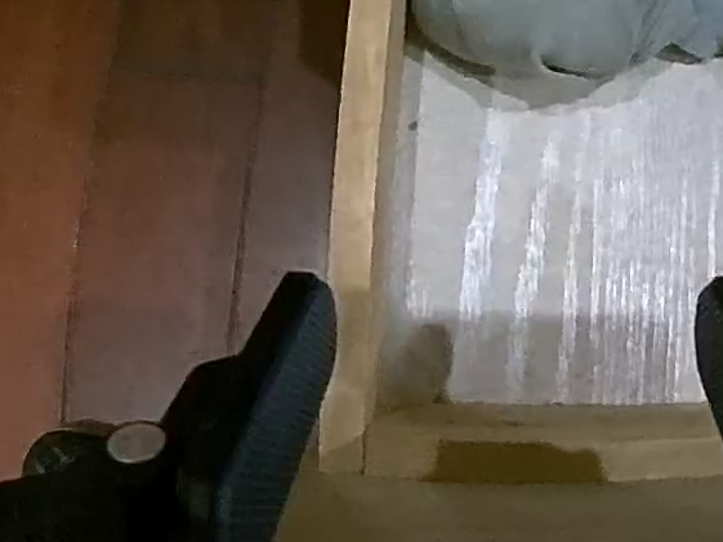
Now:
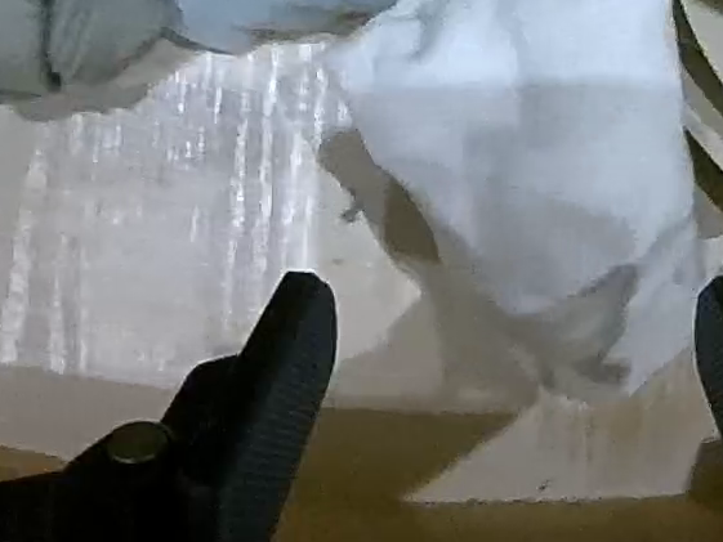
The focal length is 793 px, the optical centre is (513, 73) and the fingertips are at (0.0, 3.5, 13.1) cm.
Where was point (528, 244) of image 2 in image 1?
out of view
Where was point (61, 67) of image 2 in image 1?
[633, 54]
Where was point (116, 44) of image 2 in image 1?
[660, 42]
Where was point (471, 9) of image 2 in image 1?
out of view
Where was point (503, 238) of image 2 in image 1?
out of view
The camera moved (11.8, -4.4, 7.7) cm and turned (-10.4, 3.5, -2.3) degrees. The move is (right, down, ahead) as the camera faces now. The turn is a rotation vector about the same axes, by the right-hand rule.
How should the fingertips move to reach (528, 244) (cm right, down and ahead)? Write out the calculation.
In image 1: out of view, so can't triangulate
Estimated depth ≈ 13.6 cm
Right of the camera = (x − centre x) × depth ÷ focal length = (528 − 513) × 13.6 ÷ 793 = 0.3 cm
Down from the camera = (y − centre y) × depth ÷ focal length = (244 − 73) × 13.6 ÷ 793 = 2.9 cm
From the fingertips = (right, down, depth) − fingertips = (0.3, 2.9, 13.6) − (0.0, 3.5, 13.1) = (0.3, -0.6, 0.5) cm
Between the fingers? maybe
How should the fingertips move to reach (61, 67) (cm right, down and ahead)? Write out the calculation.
In image 1: (633, 54)
Lens distortion: too large to triangulate
Estimated depth ≈ 14.9 cm
Right of the camera ≈ -9.6 cm
Down from the camera ≈ -0.1 cm
From the fingertips = (right, down, depth) − fingertips = (-9.6, -0.1, 14.9) − (0.0, 3.5, 13.1) = (-9.6, -3.6, 1.8) cm
Between the fingers? no
